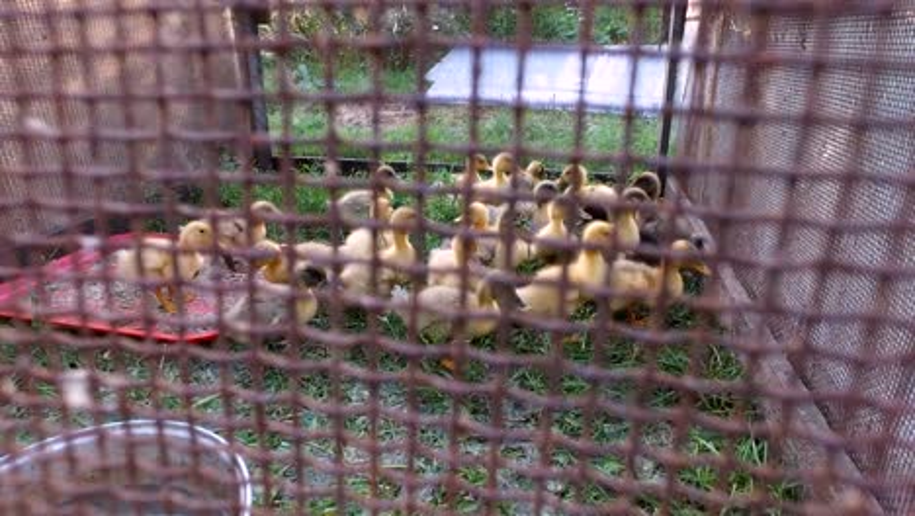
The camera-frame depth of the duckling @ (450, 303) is 5.7 feet.
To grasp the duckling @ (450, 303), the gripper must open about 0.3 feet.
